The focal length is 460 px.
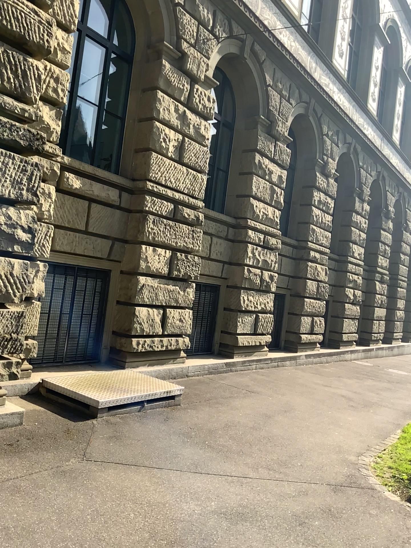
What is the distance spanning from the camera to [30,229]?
4707 millimetres

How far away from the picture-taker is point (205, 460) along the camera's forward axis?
419 cm

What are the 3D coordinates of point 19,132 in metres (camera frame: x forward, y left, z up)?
(4.50, 1.83, 1.33)

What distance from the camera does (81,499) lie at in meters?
3.27

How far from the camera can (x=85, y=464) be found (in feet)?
12.5

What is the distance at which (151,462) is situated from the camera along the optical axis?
4000mm

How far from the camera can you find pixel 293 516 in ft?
11.1

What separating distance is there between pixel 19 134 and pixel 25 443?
2909mm

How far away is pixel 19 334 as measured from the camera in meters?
4.61

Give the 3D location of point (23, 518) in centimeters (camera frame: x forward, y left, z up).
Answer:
(293, 117, -161)

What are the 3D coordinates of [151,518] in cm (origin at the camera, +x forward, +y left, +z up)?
(313, 36, -172)

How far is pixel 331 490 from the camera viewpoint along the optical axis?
3.84m

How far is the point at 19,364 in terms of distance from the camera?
472cm

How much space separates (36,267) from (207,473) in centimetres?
264
